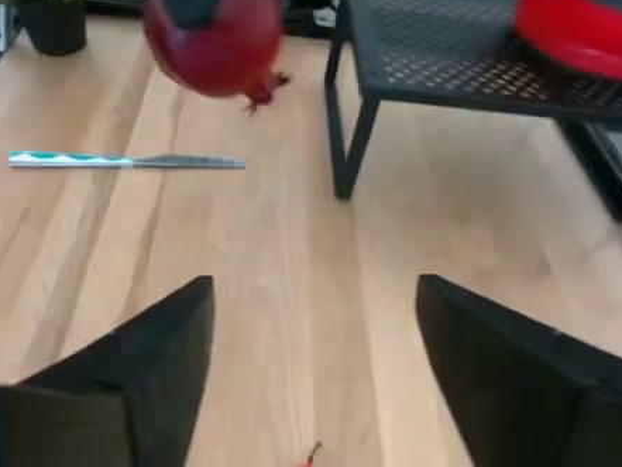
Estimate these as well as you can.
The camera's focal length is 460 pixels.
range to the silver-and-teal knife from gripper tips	16.5 inches.
